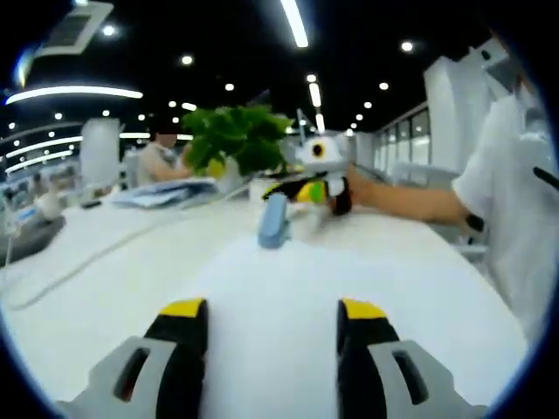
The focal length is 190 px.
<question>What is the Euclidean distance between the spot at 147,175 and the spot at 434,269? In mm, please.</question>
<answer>approx 1548 millimeters</answer>
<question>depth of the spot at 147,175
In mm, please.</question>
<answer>It's 1111 millimeters away.</answer>
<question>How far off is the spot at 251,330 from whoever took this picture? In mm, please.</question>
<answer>It's 99 millimeters away.</answer>
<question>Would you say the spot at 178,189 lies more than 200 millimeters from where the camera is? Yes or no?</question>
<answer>yes</answer>
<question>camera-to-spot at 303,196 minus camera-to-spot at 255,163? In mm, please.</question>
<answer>I'd say -203 millimeters.</answer>
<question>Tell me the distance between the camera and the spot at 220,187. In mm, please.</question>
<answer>Around 525 millimeters.</answer>
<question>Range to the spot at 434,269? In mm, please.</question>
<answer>Somewhere near 147 millimeters.</answer>
